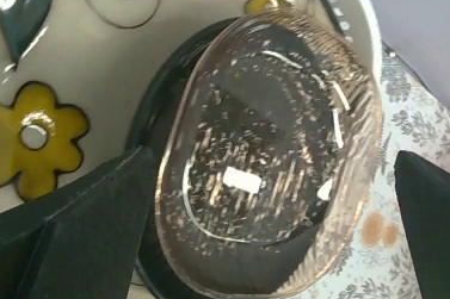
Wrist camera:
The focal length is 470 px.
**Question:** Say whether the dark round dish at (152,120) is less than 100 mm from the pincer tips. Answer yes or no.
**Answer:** yes

